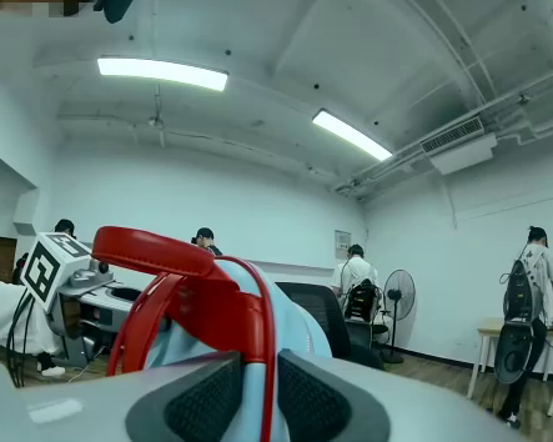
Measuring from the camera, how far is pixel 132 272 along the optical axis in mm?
1990

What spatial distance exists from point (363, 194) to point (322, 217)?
1232 mm

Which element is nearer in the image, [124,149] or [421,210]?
[124,149]

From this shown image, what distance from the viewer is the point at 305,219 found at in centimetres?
337.6

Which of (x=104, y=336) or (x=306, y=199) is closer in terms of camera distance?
(x=104, y=336)

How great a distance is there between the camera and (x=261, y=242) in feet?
9.508

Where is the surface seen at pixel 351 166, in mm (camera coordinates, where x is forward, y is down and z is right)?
(3512, -1044, 1403)

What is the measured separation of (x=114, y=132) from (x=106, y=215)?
130.4 cm

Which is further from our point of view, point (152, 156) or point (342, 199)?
point (342, 199)

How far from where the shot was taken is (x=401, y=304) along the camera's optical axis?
2628 millimetres

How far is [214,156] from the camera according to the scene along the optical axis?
293.4 cm

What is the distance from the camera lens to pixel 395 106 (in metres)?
2.293

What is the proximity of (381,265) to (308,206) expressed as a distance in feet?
6.121

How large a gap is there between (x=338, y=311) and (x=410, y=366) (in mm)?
3071

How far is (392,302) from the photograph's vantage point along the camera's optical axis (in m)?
2.685

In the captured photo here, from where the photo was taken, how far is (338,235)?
364.0 cm

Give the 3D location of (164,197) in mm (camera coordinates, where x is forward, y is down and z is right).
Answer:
(2433, -373, -1566)
